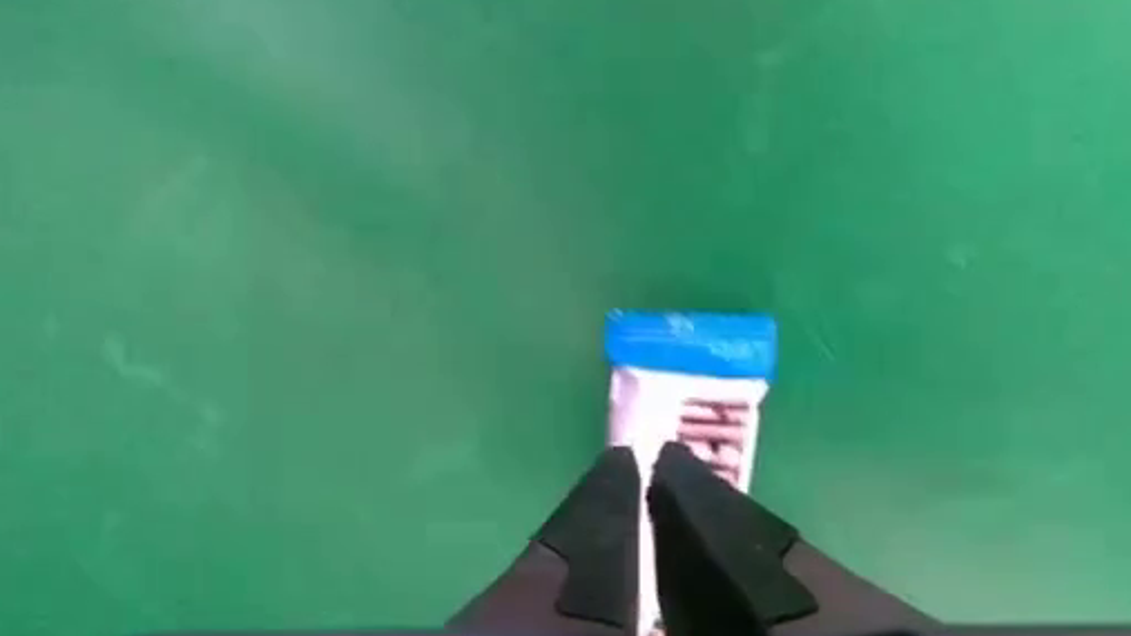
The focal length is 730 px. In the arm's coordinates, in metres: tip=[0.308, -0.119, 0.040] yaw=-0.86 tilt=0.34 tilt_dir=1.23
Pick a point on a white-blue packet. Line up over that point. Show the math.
White-blue packet: pixel (685, 389)
Spot straight below the gripper: (665, 434)
Error right in the image: about 0.004 m
Error up in the image: about 0.010 m
Image right, in the arm's axes = (cos(yaw), sin(yaw)) = (cos(-0.86), sin(-0.86)) = (0.652, -0.758)
Image up, in the arm's axes = (-sin(yaw), cos(yaw)) = (0.758, 0.652)
Move = error right * image right + error up * image up = 0.004 * (0.652, -0.758) + 0.010 * (0.758, 0.652) = (0.010, 0.003) m
Goal = tip + move = (0.308, -0.119) + (0.010, 0.003) = (0.318, -0.116) m
Distance to move = sqrt(0.010^2 + 0.003^2) = 0.010 m
Lined up before the move (within 0.02 m)? 0.010 < 0.02, so yes
